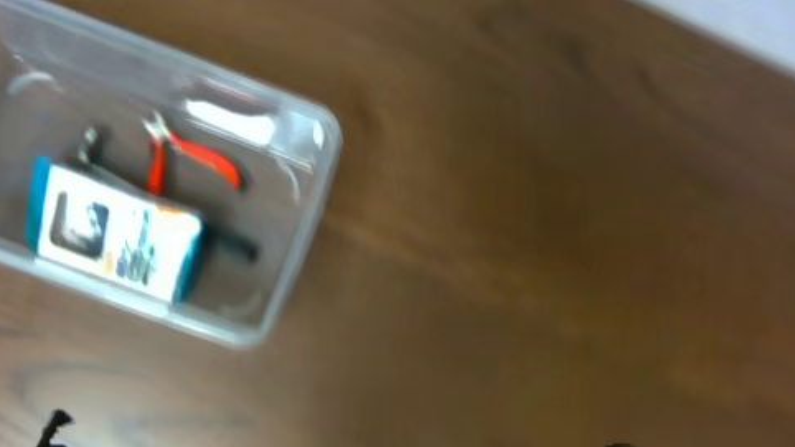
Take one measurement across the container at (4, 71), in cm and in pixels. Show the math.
True span ~ 20.5 cm
Opposite edges: (44, 278), (134, 35)
Span in the image = sqrt((134 - 44)**2 + (278 - 35)**2) = 259 px
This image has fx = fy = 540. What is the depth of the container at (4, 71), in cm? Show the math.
Distance from the camera = focal length * true span / span in the image = 540 * 20.5 / 259 = 42.7 cm
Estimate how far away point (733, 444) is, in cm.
50.5
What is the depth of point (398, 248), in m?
0.49
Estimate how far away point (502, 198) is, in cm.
50.8
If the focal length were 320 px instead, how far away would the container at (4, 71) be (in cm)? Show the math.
Distance from the camera = focal length * true span / span in the image = 320 * 20.5 / 259 = 25.3 cm
